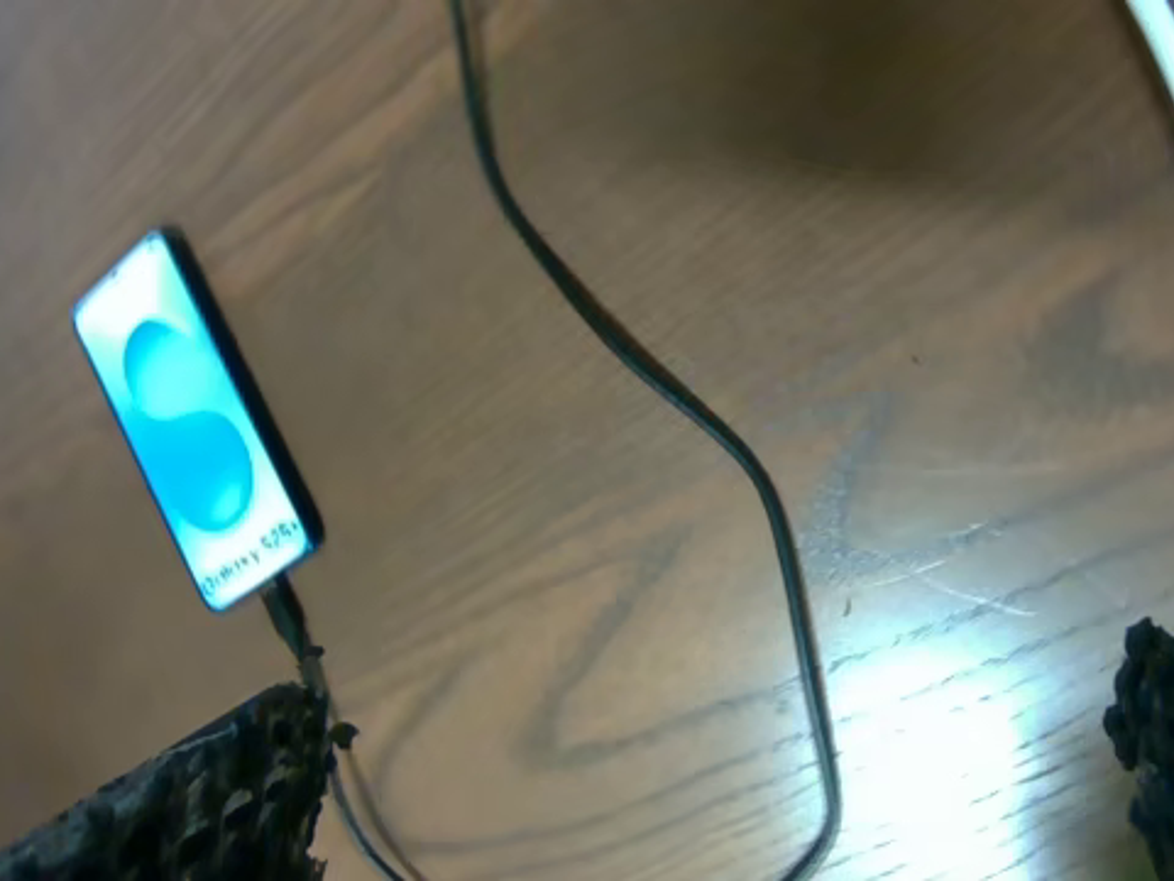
What's the depth to the phone in cm? Leave out the unit.
Answer:
34.0
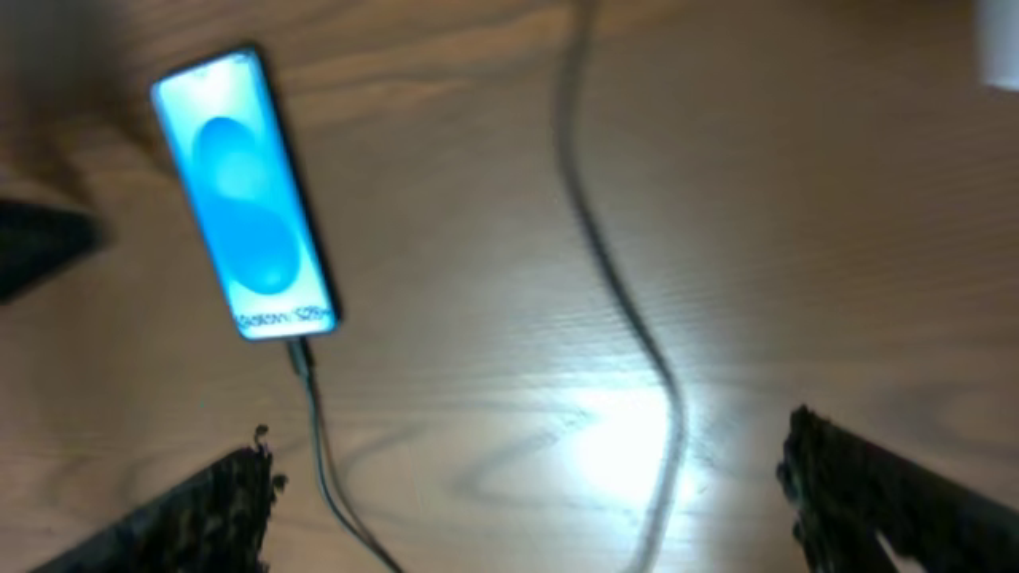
What's the depth to the phone in cm? Leave out the unit.
Answer:
27.5
